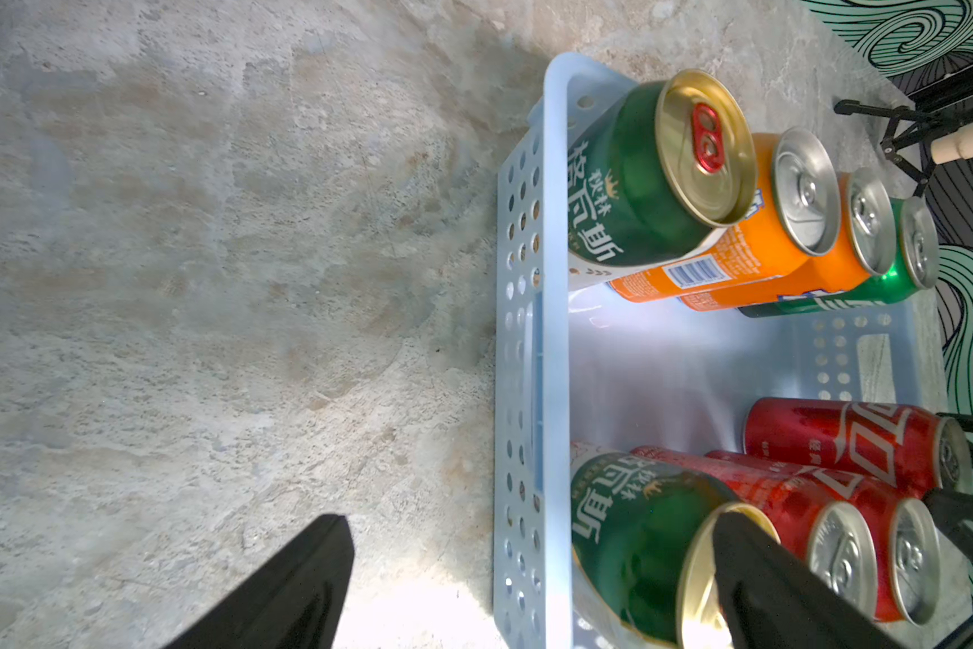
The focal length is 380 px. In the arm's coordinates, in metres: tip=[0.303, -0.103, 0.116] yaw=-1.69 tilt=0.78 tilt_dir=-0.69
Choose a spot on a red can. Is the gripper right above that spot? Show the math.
Red can: pixel (896, 443)
Spot straight below the gripper: (427, 458)
Error right in the picture: about 0.257 m
Error up in the picture: about 0.002 m
Picture right, in the arm's axes = (cos(yaw), sin(yaw)) = (cos(-1.69), sin(-1.69)) = (-0.119, -0.993)
Picture up, in the arm's axes = (-sin(yaw), cos(yaw)) = (0.993, -0.119)
Move = error right * picture right + error up * picture up = 0.257 * (-0.119, -0.993) + 0.002 * (0.993, -0.119) = (-0.029, -0.255) m
Target = tip + move = (0.303, -0.103) + (-0.029, -0.255) = (0.274, -0.358) m
Distance to move = sqrt((-0.029)^2 + (-0.255)^2) = 0.257 m
Lined up (within 0.02 m)? 0.257 >= 0.02, so no
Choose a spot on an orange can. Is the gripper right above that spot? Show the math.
Orange can: pixel (787, 230)
Spot straight below the gripper: (427, 458)
Error right in the picture: about 0.118 m
Error up in the picture: about 0.094 m
Picture right, in the arm's axes = (cos(yaw), sin(yaw)) = (cos(-1.69), sin(-1.69)) = (-0.119, -0.993)
Picture up, in the arm's axes = (-sin(yaw), cos(yaw)) = (0.993, -0.119)
Move = error right * picture right + error up * picture up = 0.118 * (-0.119, -0.993) + 0.094 * (0.993, -0.119) = (0.079, -0.128) m
Target = tip + move = (0.303, -0.103) + (0.079, -0.128) = (0.382, -0.231) m
Distance to move = sqrt(0.079^2 + (-0.128)^2) = 0.150 m
Lined up (within 0.02 m)? 0.150 >= 0.02, so no
